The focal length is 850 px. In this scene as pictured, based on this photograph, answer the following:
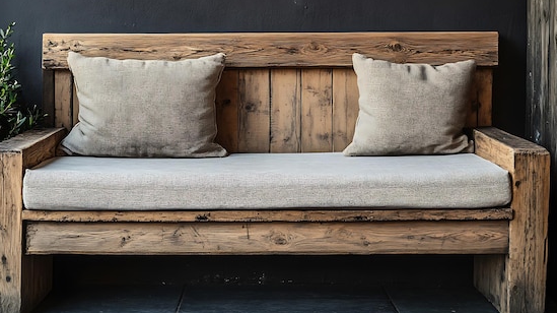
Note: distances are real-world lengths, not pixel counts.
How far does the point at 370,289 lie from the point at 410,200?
2.56ft

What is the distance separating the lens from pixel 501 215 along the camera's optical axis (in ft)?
9.87

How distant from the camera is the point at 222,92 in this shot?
369 centimetres

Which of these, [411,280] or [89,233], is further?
[411,280]

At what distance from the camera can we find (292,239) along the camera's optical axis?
3.02 m

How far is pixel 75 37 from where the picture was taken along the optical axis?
3611 millimetres

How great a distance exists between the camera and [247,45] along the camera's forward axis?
3640mm

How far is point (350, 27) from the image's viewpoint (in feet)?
12.2

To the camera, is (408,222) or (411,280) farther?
(411,280)

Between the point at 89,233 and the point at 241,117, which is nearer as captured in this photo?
the point at 89,233

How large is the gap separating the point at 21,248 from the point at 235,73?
1211 mm

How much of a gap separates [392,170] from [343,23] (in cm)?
91

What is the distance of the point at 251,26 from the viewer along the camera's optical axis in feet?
12.2

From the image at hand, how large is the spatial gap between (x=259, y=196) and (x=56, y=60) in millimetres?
1223

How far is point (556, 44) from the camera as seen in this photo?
3.36m

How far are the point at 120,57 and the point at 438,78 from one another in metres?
1.34

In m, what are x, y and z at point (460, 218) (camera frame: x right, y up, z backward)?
(0.64, -0.22, -3.00)

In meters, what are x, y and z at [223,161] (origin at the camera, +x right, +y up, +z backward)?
(-0.22, -0.02, -3.35)

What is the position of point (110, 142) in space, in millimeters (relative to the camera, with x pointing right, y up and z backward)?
(-670, 54, -3382)

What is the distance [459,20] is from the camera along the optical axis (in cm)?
374

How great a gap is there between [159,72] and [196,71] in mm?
148
